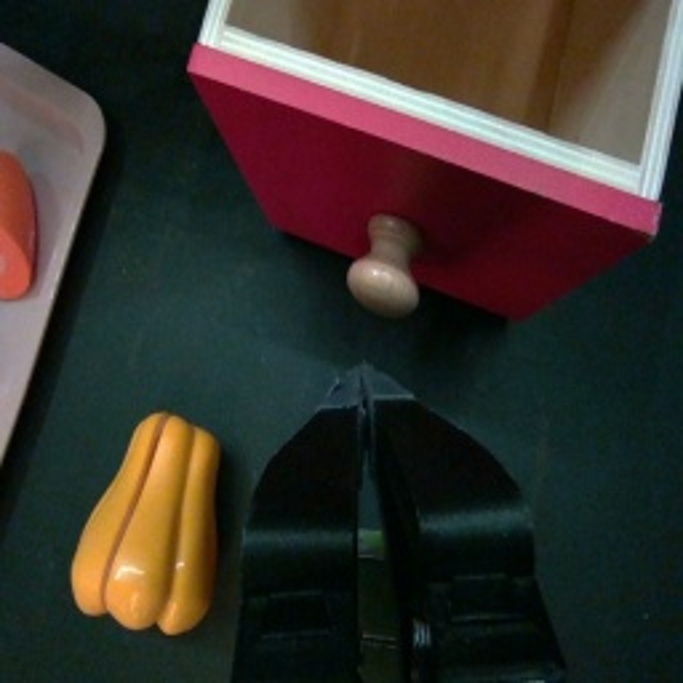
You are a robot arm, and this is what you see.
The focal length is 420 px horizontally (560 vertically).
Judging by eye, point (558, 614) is 179 mm from the camera.
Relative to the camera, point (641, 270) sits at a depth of 194 mm.
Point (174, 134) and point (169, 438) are 123 mm apart.
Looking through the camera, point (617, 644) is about 176 mm away.
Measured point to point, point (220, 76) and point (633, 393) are 194 mm apart.
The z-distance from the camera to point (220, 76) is 115 mm.
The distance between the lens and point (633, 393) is 187 mm.
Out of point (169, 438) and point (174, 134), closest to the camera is point (169, 438).
